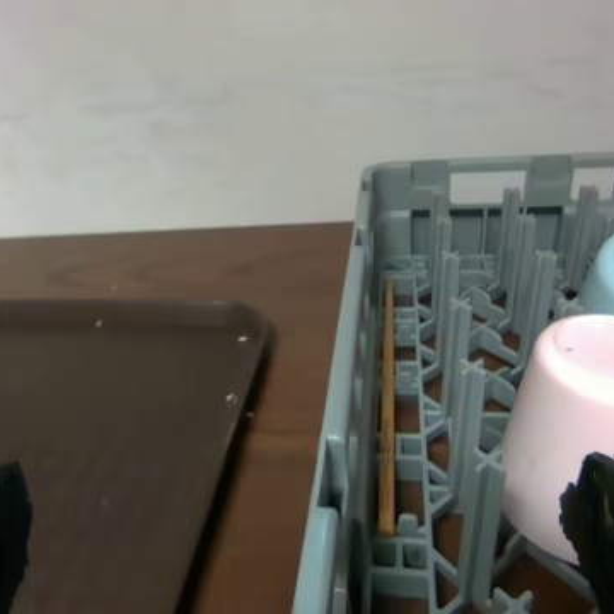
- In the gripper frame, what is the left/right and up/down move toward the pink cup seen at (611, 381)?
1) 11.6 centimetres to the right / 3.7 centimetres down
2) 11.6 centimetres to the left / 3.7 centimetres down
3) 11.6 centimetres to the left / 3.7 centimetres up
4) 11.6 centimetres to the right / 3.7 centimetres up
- 1)
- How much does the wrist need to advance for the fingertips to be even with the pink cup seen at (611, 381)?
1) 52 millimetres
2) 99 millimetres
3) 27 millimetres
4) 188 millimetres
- 2)
